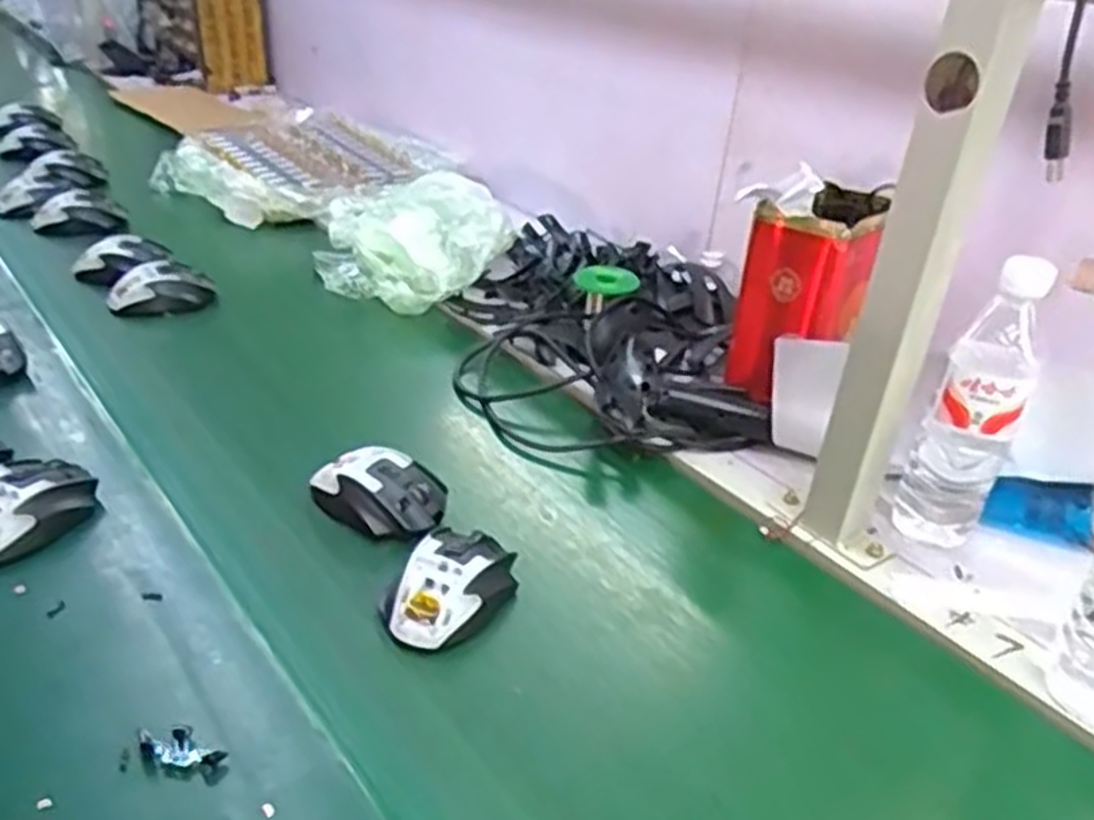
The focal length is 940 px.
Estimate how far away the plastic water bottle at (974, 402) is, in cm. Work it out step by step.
Endpoints: (1039, 257), (923, 543)
Physical size ≈ 22.9 cm
Size in pixels = √((1039 - 923)² + (543 - 257)²) = 309 px
Depth = focal length · physical size / size in pixels = 940 · 22.9 / 309 = 69.7 cm
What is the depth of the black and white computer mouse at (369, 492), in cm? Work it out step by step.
Endpoints: (309, 492), (448, 492)
Physical size ≈ 11.0 cm
Size in pixels = 448 - 309 = 139 px
Depth = focal length · physical size / size in pixels = 940 · 11.0 / 139 = 74.4 cm
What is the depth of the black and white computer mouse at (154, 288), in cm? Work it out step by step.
Endpoints: (105, 299), (215, 288)
Physical size ≈ 12.5 cm
Size in pixels = √((215 - 105)² + (299 - 288)²) = 111 px
Depth = focal length · physical size / size in pixels = 940 · 12.5 / 111 = 105.9 cm
